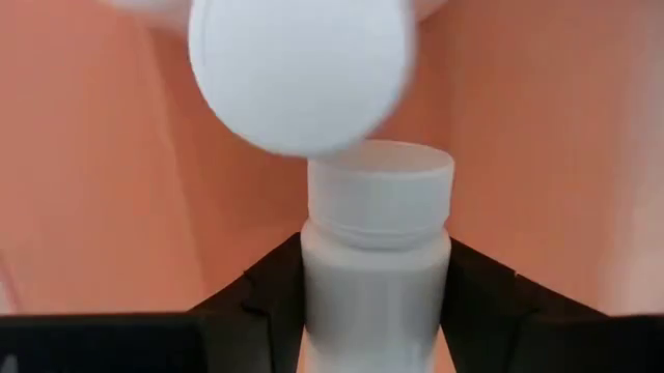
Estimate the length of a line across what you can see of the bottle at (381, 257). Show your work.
True size ≈ 3.4 cm
Opposite edges: (303, 254), (447, 261)
Size in the image = √((447 − 303)² + (261 − 254)²) = 144 px
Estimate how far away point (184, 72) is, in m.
0.116
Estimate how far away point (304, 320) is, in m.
0.092
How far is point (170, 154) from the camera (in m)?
0.124
